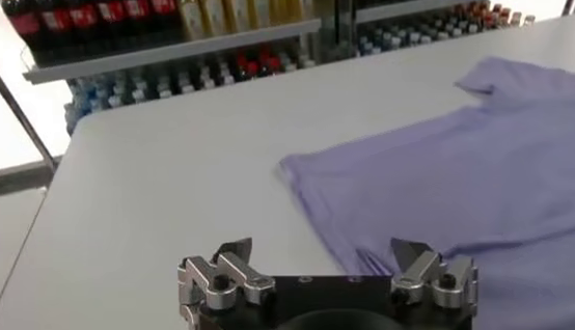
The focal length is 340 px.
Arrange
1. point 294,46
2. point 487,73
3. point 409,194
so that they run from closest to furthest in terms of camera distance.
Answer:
point 409,194, point 487,73, point 294,46

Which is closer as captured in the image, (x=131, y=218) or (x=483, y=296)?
(x=483, y=296)

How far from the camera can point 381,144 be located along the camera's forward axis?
45.8cm

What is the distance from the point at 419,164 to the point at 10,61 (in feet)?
5.507

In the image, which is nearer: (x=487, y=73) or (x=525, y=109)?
(x=525, y=109)

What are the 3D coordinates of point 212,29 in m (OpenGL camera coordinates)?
(-0.235, 0.423, -1.075)

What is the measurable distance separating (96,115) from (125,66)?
1.751 feet

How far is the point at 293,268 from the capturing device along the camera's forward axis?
328 millimetres

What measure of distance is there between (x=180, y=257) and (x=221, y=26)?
90.4 cm

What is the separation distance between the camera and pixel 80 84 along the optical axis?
1263 millimetres

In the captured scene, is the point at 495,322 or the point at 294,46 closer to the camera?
the point at 495,322

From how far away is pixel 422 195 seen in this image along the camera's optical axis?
38.0 cm

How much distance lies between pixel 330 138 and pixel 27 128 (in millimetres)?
959

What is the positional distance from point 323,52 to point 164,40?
515mm

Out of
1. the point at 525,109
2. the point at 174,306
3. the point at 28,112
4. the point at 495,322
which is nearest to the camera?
the point at 495,322

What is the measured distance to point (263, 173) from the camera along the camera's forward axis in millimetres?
438

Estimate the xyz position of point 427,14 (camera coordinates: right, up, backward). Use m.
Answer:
(0.609, 0.657, -1.454)

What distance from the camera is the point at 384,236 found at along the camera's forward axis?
1.125 ft

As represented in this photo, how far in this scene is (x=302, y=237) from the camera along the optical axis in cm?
35.5

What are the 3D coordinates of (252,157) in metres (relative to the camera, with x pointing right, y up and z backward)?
(-0.047, 0.011, -0.466)

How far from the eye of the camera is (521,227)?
1.083ft

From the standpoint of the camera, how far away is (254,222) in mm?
376

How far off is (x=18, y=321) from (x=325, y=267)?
11.04 inches
